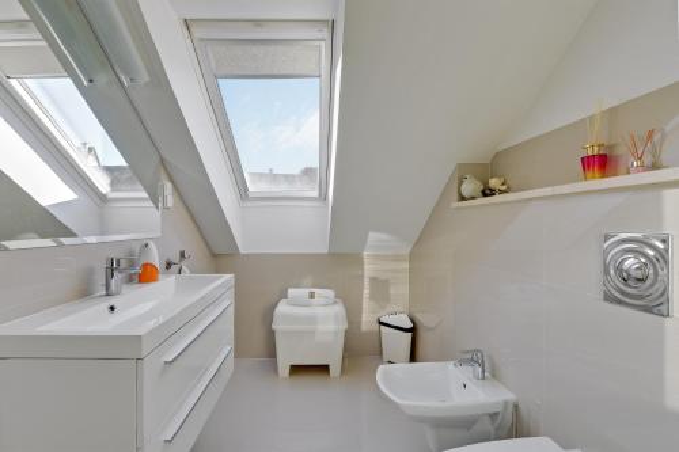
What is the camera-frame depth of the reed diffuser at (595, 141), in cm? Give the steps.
Opposite edges: (597, 108), (603, 177)
Actual size across the line of sight ≈ 25.8 cm
Apparent size = √((603 − 597)² + (177 − 108)²) = 69 px
Focal length ≈ 360 px
Depth = focal length × actual size ÷ apparent size = 360 × 25.8 ÷ 69 = 134.6 cm
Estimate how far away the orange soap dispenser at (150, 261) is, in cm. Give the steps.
Opposite edges: (149, 239), (148, 283)
Actual size across the line of sight ≈ 22.4 cm
Apparent size = √((149 − 148)² + (283 − 239)²) = 44 px
Depth = focal length × actual size ÷ apparent size = 360 × 22.4 ÷ 44 = 183.3 cm
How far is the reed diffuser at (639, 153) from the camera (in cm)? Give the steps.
Opposite edges: (635, 132), (635, 173)
Actual size across the line of sight ≈ 13.5 cm
Apparent size = 173 − 132 = 41 px
Depth = focal length × actual size ÷ apparent size = 360 × 13.5 ÷ 41 = 118.5 cm
